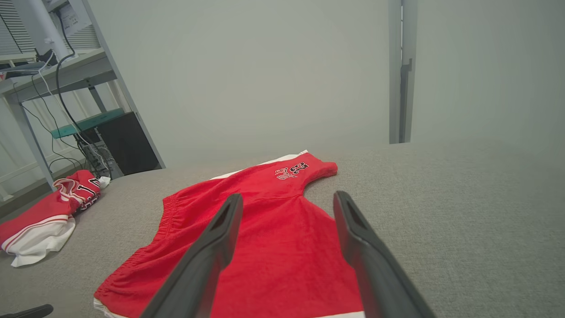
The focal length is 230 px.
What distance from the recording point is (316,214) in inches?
10.43

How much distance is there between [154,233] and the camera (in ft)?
1.089

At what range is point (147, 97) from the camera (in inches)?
34.45

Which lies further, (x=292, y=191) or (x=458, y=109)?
(x=458, y=109)

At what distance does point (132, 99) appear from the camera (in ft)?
2.911

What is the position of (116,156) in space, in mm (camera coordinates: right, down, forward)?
(-1059, -18, 1445)

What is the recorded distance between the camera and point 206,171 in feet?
1.718

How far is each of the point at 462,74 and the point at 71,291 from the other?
3.054 feet

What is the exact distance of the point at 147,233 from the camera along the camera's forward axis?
0.334 metres

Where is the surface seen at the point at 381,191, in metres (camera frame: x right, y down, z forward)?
(0.140, 0.046, 0.314)

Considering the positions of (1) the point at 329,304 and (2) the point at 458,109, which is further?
(2) the point at 458,109

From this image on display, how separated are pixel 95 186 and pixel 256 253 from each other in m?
0.473

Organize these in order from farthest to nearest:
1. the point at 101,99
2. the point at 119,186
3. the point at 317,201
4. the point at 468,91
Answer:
the point at 101,99
the point at 468,91
the point at 119,186
the point at 317,201

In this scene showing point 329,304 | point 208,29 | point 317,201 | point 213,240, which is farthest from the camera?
point 208,29

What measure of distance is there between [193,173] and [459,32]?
2.459ft

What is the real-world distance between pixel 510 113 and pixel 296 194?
0.721 meters

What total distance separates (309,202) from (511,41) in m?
0.697

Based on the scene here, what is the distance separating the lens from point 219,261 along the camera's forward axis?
7.7 cm

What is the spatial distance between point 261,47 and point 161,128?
0.514 m

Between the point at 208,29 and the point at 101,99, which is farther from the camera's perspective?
the point at 101,99

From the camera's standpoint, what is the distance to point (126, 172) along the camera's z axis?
1482 millimetres

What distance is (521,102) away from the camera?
1.993 feet

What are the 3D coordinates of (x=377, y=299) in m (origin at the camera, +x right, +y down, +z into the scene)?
(0.026, 0.038, 0.058)
